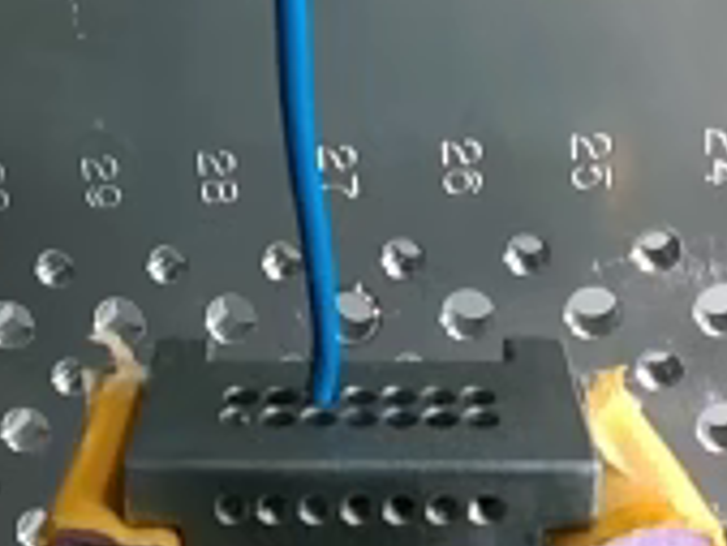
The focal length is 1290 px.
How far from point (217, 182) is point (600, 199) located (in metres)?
0.062

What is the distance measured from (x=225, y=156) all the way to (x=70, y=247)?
0.032 m

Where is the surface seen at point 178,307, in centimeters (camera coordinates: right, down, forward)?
(-3.1, 0.6, 21.9)

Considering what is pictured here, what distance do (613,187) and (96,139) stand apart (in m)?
0.084

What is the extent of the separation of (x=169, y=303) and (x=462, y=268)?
50mm

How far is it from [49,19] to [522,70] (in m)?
0.076

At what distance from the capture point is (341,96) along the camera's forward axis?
20.4 cm

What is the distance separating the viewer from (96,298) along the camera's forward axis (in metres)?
0.221

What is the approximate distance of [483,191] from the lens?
0.673ft

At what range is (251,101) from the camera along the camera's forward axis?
8.11 inches

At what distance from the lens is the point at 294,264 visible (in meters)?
0.217

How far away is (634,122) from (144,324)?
0.289ft

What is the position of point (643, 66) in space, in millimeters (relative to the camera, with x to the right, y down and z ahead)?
(42, -31, 196)

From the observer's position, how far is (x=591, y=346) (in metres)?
0.211

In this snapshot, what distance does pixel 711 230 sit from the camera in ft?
0.663

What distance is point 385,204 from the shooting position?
208 millimetres

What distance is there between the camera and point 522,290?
0.209 meters

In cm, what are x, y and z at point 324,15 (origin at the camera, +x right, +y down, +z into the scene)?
(-0.6, -4.0, 20.0)
